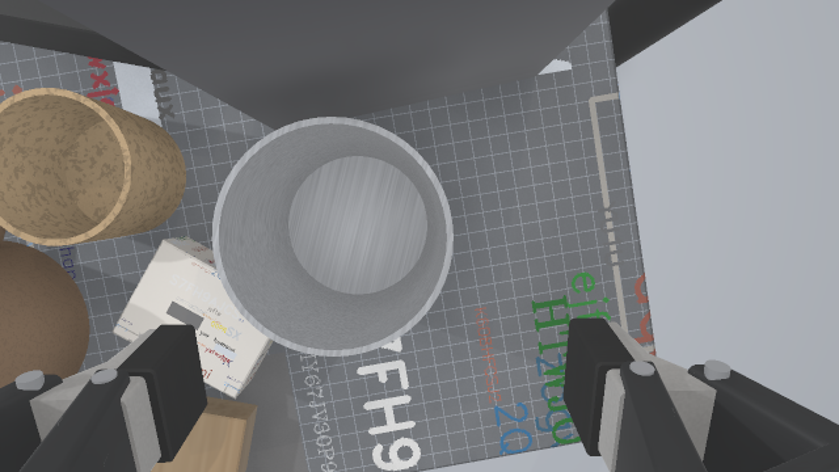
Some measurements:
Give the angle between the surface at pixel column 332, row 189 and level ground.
~0°

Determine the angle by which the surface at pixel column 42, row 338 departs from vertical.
~0°

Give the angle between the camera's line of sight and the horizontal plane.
~86°

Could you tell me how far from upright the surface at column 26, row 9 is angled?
~90°

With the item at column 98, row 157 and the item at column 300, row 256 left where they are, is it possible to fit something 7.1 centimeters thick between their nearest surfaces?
no

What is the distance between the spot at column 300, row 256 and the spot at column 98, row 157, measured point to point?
~10.8 centimeters

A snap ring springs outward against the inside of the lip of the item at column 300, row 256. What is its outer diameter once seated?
~7.3 centimeters

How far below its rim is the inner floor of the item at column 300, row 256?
~8.8 centimeters

